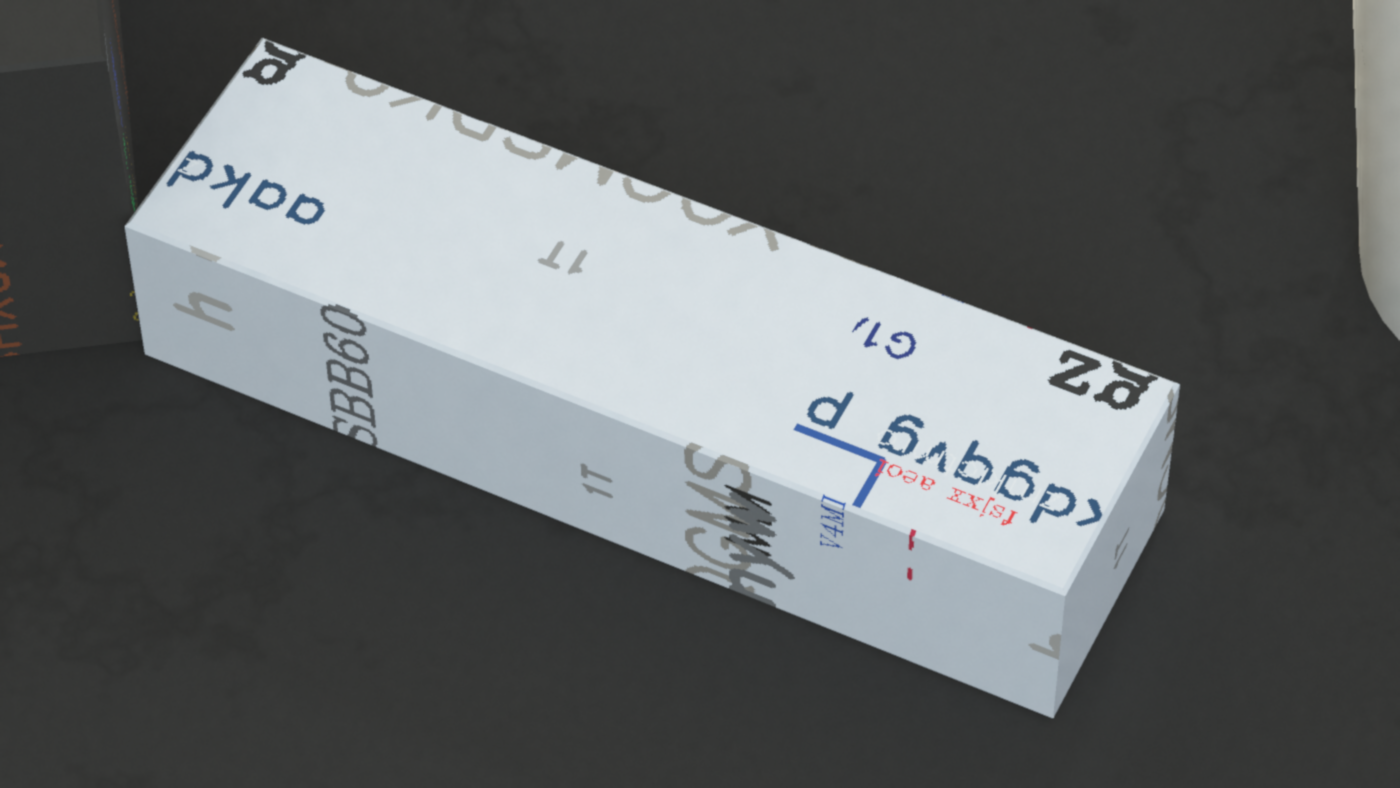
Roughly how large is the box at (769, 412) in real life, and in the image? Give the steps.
Physical size ≈ 18.0 cm
Opposite edges: (165, 170), (1136, 559)
Apparent size = √((1136 − 165)² + (559 − 170)²) = 1046 px
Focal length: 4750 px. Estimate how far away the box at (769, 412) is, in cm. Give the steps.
Distance from the camera = focal length × physical size / apparent size = 4750 × 18.0 / 1046 = 81.7 cm
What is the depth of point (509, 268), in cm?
80.9
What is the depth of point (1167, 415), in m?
0.794
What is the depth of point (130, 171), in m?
0.843
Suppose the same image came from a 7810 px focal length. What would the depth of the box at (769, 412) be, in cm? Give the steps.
Distance from the camera = focal length × physical size / apparent size = 7810 × 18.0 / 1046 = 134.4 cm
